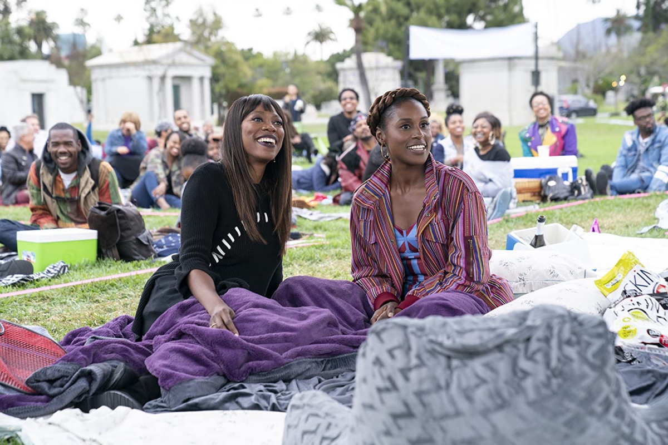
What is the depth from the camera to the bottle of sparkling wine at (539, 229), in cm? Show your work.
Edges: (544, 216), (535, 248)
Real size parallel to the image plane ≈ 23.6 cm
Apparent size = √((544 − 535)² + (248 − 216)²) = 33 px
Focal length ≈ 780 px
Distance = focal length × real size / apparent size = 780 × 23.6 / 33 = 557.8 cm
